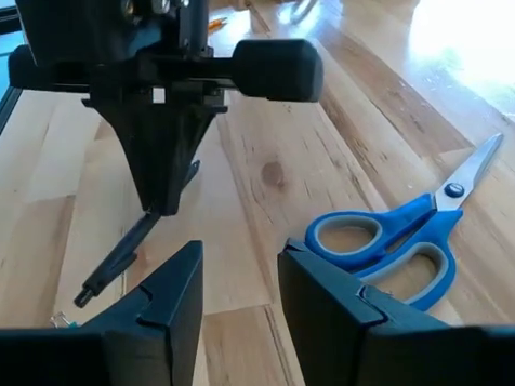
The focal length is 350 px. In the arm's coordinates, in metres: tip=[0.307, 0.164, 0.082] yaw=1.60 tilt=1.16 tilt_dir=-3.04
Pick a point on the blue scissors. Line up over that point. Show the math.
Blue scissors: at (428, 215)
Going straight down, the gripper lands at: (262, 365)
Error right in the picture ~ 0.109 m
Error up in the picture ~ 0.081 m
Picture right, in the arm's axes = (cos(yaw), sin(yaw)) = (cos(1.60), sin(1.60)) = (-0.029, 1.000)
Picture up, in the arm's axes = (-sin(yaw), cos(yaw)) = (-1.000, -0.029)
Move = error right * picture right + error up * picture up = 0.109 * (-0.029, 1.000) + 0.081 * (-1.000, -0.029) = (-0.084, 0.107) m
Target = tip + move = (0.307, 0.164) + (-0.084, 0.107) = (0.223, 0.271) m
Length of the move = sqrt((-0.084)**2 + 0.107**2) = 0.136 m
Lined up already (within 0.02 m)? 0.136 >= 0.02, so no
